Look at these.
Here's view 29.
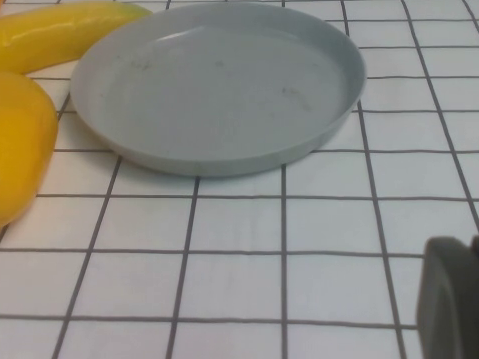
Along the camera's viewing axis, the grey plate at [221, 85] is 41.5 centimeters out.
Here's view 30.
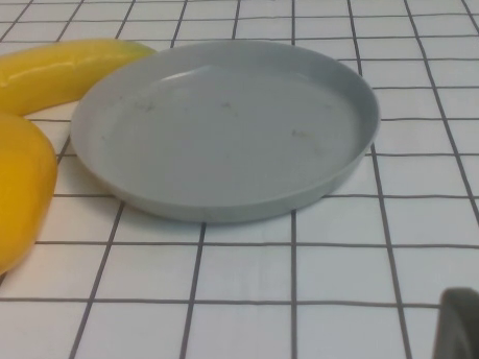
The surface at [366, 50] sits 50.7 centimeters from the camera.
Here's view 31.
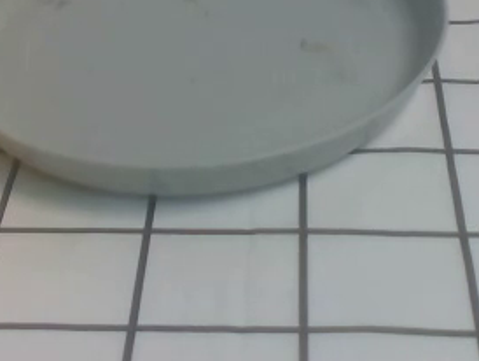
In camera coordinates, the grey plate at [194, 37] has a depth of 41.4 centimeters.
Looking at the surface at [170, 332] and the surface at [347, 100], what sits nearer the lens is the surface at [170, 332].
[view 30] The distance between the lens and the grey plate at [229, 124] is 42.0 centimeters.
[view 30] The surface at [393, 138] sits 40.6 centimeters from the camera.
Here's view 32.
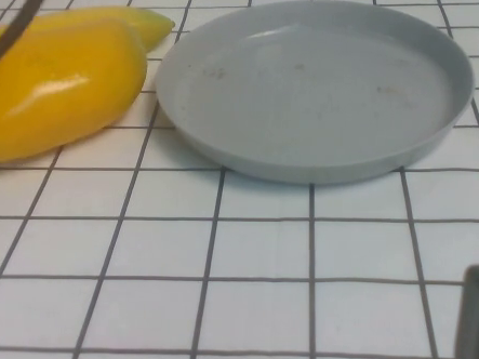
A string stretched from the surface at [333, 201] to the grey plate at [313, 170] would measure 2.0 centimeters.
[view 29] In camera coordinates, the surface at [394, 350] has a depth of 25.9 centimeters.
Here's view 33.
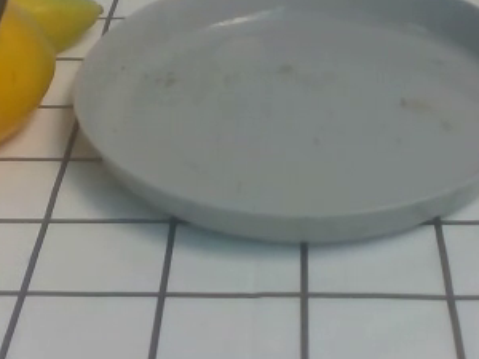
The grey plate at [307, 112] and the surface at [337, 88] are 2.3 centimeters apart.
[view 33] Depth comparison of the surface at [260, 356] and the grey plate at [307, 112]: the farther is the grey plate at [307, 112].
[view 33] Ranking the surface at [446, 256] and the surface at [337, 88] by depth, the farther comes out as the surface at [337, 88].
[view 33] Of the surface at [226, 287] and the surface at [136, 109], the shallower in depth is the surface at [226, 287].
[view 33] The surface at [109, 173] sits 39.5 centimeters from the camera.
